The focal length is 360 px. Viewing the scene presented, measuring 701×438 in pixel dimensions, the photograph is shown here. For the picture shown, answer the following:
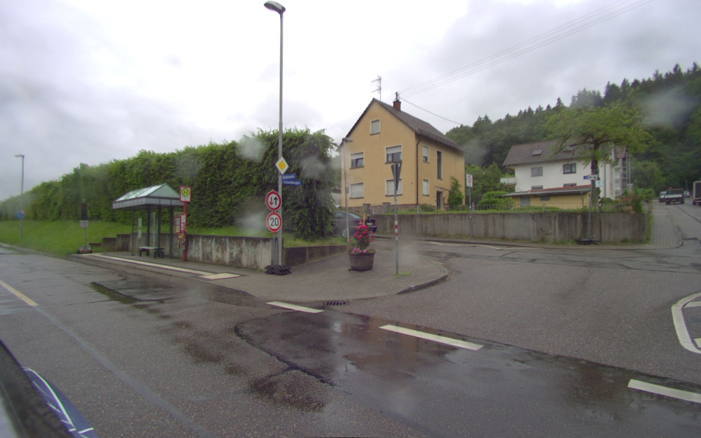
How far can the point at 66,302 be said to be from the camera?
7315mm

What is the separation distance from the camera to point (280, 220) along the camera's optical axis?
11169 mm

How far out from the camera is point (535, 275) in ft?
29.6

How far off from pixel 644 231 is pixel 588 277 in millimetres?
10686

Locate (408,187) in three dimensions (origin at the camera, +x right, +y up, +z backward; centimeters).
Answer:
(514, 240, -2959)

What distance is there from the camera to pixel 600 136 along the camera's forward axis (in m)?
19.0

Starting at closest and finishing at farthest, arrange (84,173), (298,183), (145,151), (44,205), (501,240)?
(298,183)
(501,240)
(145,151)
(84,173)
(44,205)

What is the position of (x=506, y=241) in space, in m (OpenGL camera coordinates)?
(7.37, -1.06, -16.58)

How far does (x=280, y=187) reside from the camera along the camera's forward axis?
14.4 meters

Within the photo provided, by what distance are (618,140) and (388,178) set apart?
15.8 m

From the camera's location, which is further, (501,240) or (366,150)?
(366,150)

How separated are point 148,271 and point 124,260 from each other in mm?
5061

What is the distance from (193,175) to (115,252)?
725 cm

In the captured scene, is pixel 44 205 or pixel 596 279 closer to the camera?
pixel 596 279

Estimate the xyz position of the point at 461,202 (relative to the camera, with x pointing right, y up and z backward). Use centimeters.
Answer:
(1069, 140, -3348)

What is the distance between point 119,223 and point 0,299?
19.9m

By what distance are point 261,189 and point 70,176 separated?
2829 centimetres

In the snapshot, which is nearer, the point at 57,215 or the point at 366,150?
the point at 366,150

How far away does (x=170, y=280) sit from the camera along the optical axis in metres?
10.9

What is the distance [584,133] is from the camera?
68.1 feet

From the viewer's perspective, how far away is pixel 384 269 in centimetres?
1065

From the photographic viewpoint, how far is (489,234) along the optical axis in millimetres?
17655

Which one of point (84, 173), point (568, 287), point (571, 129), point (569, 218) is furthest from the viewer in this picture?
point (84, 173)
